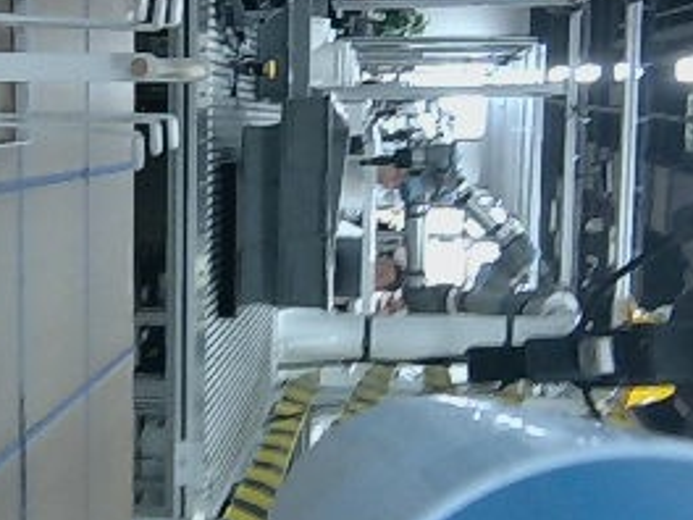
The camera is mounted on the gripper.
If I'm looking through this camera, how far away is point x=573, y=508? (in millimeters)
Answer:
Approximately 203 mm.
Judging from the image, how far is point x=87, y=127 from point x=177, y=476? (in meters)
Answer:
The distance is about 1.005 m.
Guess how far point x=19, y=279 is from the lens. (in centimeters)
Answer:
It's 109.9 cm away.
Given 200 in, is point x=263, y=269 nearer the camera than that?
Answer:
yes
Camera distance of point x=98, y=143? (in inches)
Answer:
Looks like 54.2 in.
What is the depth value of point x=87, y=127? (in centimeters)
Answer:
Maybe 133.6 cm.
